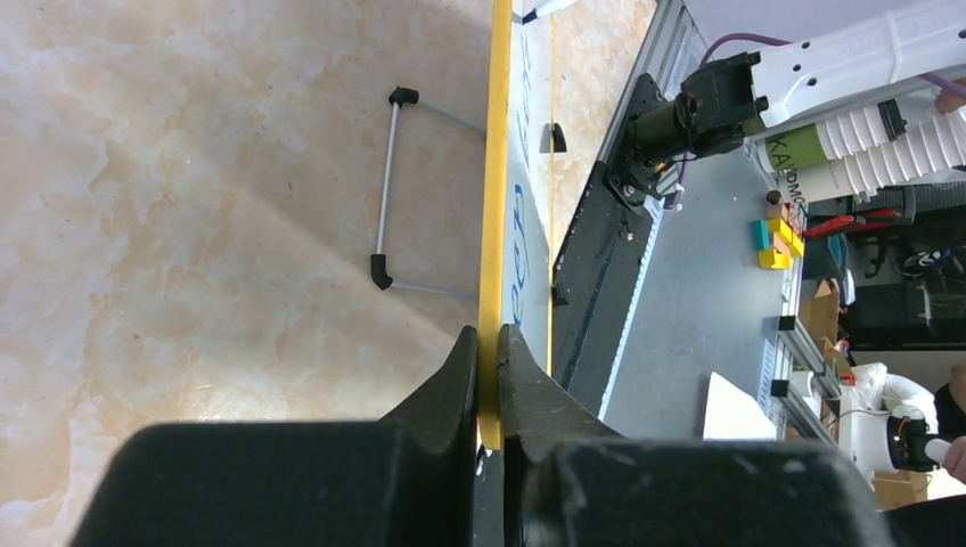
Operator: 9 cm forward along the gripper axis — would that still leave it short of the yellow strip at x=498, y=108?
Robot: nope
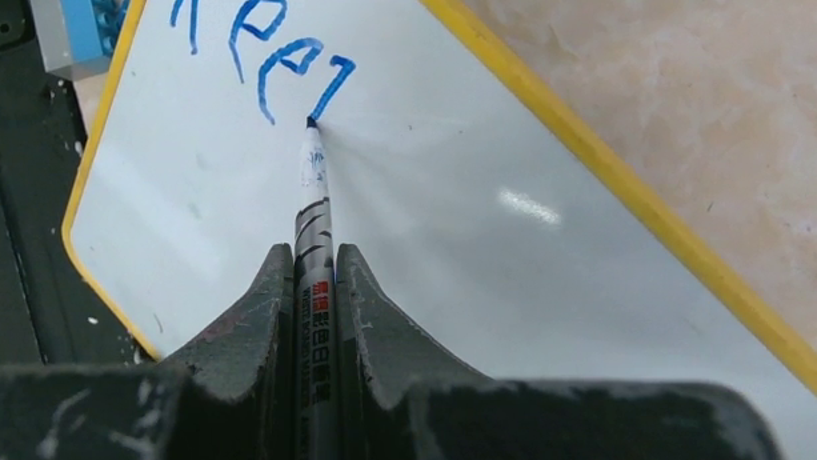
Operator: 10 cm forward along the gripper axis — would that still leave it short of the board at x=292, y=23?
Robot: nope
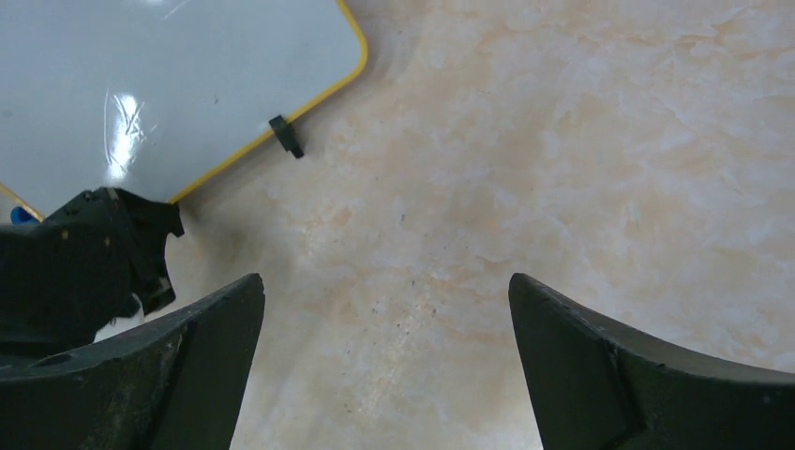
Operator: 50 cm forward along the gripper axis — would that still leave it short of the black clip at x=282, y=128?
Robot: nope
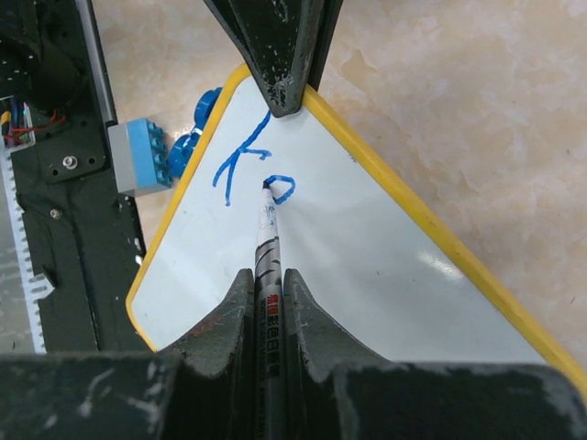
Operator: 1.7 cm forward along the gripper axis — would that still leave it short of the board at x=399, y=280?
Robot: nope
